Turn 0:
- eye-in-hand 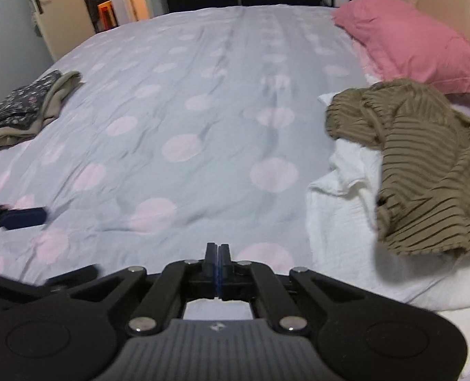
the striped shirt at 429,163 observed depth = 0.284 meters
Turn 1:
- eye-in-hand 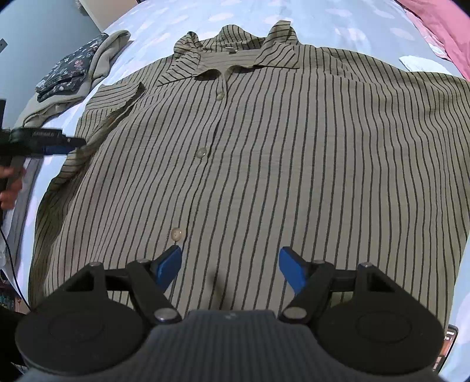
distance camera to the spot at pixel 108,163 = 0.302 meters
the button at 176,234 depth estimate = 0.240 meters
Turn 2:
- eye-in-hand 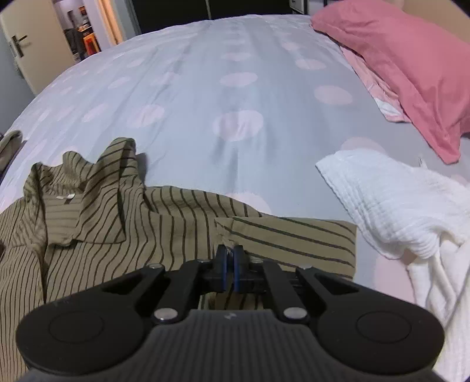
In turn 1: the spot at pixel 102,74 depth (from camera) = 0.455 meters
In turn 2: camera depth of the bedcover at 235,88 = 0.367 meters
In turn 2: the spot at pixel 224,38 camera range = 0.604 meters
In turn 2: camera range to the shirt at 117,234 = 0.206 meters
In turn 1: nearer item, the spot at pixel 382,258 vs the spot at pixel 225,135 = the spot at pixel 382,258
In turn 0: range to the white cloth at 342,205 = 0.352 meters
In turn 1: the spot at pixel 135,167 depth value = 0.298 meters
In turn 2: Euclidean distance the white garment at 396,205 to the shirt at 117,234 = 0.276 meters
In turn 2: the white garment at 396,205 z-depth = 0.161 meters
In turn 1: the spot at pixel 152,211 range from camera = 0.263 meters
